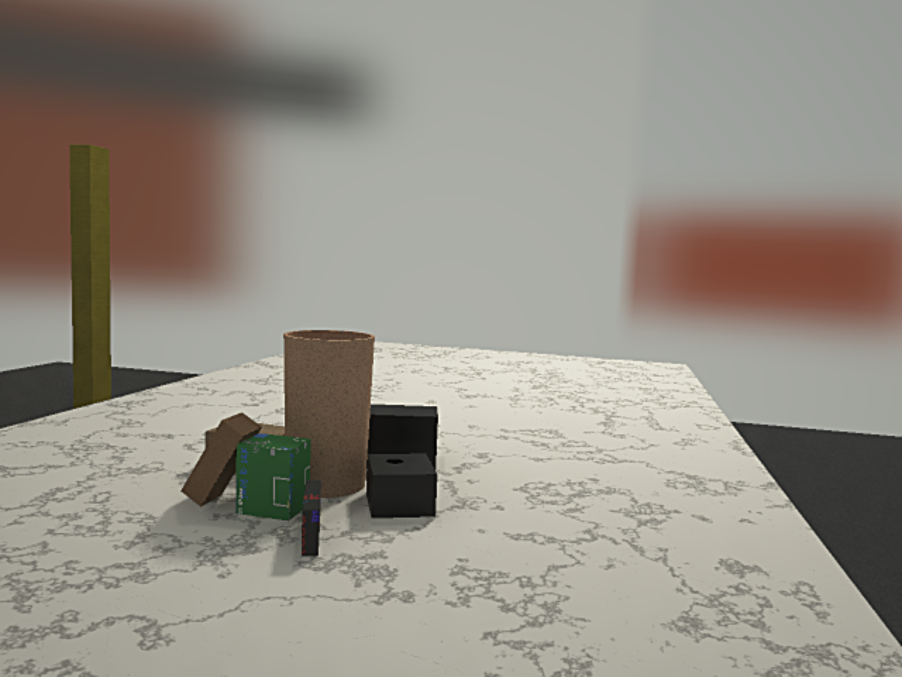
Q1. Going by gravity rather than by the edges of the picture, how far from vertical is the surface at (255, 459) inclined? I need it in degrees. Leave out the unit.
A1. 0

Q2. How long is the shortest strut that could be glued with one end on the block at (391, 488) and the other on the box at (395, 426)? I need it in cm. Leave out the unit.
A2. 9.0

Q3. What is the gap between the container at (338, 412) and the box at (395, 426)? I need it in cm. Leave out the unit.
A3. 3.1

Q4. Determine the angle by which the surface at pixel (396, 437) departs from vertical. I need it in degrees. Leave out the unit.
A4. 0

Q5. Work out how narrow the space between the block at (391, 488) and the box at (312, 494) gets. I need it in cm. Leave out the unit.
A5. 5.4

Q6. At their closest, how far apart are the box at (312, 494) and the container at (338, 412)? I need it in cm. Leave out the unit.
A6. 7.2

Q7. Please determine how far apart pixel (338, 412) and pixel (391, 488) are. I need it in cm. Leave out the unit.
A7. 11.0

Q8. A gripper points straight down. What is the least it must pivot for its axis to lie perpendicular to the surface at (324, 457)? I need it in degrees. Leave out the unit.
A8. 88

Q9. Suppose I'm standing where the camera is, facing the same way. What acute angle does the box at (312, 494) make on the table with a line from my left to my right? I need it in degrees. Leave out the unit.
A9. 81

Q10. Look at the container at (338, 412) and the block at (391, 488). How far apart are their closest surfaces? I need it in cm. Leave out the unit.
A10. 0.9

